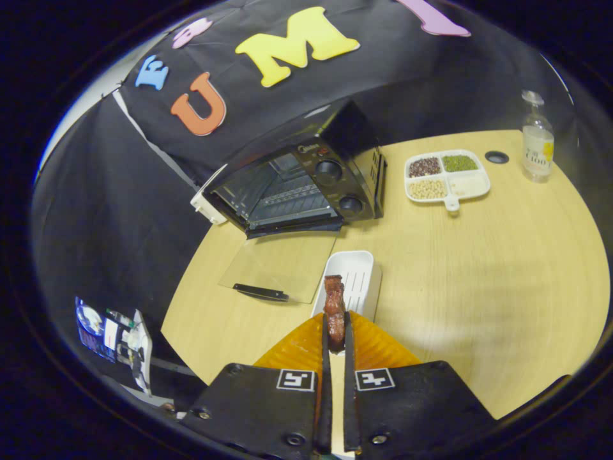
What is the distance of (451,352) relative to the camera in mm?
143

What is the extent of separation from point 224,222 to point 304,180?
43.4cm

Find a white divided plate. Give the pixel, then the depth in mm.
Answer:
(446, 176), 295 mm

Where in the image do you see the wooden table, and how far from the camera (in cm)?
(486,281), 17.1 cm

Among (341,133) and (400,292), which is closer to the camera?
(400,292)

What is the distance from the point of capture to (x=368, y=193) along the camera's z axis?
296 millimetres

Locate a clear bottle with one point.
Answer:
(537, 144)

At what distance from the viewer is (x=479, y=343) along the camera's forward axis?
12.7cm

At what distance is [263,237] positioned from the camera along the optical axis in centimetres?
51.9

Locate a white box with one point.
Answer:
(207, 206)

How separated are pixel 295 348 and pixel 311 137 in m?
0.246

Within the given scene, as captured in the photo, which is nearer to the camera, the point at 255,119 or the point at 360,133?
the point at 360,133

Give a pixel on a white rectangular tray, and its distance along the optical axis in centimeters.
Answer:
[354, 278], 27.6 centimeters

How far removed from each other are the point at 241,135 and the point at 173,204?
0.582 m

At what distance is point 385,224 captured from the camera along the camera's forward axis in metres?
0.333

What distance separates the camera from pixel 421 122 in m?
0.462

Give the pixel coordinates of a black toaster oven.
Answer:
(306, 182)

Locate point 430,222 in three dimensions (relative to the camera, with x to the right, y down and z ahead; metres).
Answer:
(0.193, -0.015, 0.282)

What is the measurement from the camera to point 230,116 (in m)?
0.645

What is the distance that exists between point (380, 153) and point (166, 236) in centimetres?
105.3

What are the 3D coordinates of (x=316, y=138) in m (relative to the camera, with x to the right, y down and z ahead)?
(0.008, -0.129, 0.231)

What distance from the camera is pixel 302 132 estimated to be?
0.886ft

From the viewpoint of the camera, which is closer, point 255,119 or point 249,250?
point 249,250
